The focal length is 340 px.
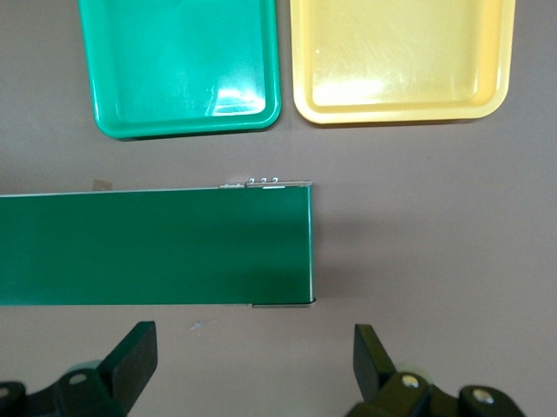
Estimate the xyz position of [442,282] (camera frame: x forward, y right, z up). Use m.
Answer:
(0.483, 0.233, -0.105)

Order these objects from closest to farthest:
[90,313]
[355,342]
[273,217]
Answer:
1. [355,342]
2. [273,217]
3. [90,313]

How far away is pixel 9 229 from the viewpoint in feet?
1.425

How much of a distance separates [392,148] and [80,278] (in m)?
0.450

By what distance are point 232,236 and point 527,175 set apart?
1.323 ft

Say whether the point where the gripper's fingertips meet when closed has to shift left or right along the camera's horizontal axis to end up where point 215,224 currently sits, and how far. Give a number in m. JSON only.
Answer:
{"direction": "left", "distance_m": 0.070}

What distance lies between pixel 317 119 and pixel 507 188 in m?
0.278

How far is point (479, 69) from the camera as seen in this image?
0.430 meters

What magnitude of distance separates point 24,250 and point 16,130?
183 mm

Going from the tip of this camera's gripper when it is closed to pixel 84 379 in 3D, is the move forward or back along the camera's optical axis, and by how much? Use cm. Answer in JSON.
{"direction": "back", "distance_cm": 5.8}

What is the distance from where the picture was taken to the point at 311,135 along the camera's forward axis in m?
0.461

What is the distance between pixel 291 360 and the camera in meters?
0.518

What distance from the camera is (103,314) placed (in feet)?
1.721

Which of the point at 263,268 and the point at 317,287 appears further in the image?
the point at 317,287

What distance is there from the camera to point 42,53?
1.531 ft

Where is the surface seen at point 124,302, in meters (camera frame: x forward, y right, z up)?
(0.439, -0.204, -0.122)

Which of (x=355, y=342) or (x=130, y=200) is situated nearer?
(x=355, y=342)

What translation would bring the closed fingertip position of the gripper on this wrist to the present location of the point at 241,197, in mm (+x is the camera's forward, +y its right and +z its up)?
(246, -37, 75)

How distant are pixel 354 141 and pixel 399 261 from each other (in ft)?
0.604

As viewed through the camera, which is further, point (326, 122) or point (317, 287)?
point (317, 287)

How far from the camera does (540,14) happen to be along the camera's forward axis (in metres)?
0.419

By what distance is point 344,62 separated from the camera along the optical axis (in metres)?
0.443

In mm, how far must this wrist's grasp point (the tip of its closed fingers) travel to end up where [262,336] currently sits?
376

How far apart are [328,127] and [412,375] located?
0.390m

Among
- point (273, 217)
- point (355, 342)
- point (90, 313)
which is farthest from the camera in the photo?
point (90, 313)

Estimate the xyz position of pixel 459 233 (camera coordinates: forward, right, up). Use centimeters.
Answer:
(47.0, 25.1, -3.3)

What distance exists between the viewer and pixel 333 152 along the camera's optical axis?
18.22 inches
